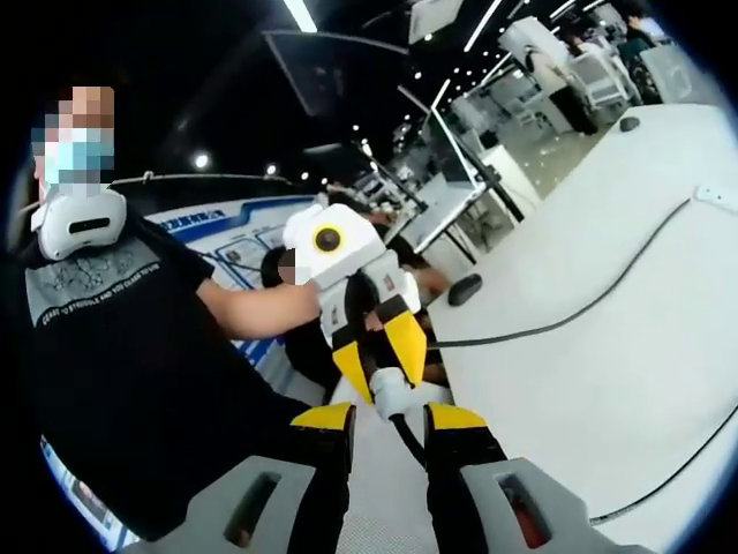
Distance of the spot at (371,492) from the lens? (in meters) 0.224m
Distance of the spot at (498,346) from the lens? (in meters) 0.365m
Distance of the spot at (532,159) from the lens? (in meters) 2.777m
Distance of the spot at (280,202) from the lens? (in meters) 3.105m
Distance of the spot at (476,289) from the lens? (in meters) 0.527m
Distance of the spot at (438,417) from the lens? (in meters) 0.088m
